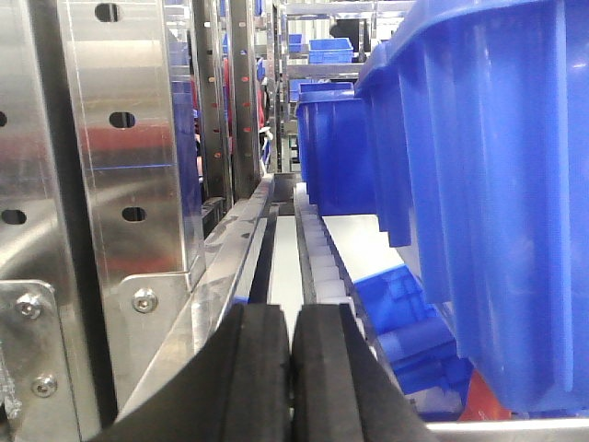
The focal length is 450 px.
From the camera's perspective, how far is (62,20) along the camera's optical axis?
0.221 metres

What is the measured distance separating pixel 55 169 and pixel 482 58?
0.660ft

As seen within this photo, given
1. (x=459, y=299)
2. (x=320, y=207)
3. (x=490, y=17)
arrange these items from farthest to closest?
(x=320, y=207) → (x=459, y=299) → (x=490, y=17)

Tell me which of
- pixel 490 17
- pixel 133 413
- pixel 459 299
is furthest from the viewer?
pixel 459 299

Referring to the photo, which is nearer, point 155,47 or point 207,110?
point 155,47

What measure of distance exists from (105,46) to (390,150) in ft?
0.722

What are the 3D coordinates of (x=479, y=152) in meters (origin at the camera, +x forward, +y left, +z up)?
(0.181, -0.078, 0.019)

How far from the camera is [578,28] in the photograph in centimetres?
15.9

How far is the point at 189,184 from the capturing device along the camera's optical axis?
0.255 metres

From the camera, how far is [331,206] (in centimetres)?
66.6

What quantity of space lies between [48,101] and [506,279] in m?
0.225

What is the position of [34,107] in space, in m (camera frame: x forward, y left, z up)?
(0.224, 0.119, 0.045)

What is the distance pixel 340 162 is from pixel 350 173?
20 millimetres

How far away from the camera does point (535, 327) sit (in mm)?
187

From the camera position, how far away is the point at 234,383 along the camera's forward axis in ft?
0.252

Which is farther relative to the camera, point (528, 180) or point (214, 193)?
point (214, 193)

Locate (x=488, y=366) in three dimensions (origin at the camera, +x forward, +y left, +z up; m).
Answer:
(0.209, -0.094, -0.075)

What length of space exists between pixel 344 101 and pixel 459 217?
434mm

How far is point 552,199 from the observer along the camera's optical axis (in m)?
0.172

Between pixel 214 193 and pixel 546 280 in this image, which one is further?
pixel 214 193

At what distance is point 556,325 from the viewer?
0.179 meters

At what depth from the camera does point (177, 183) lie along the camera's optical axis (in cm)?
24.1
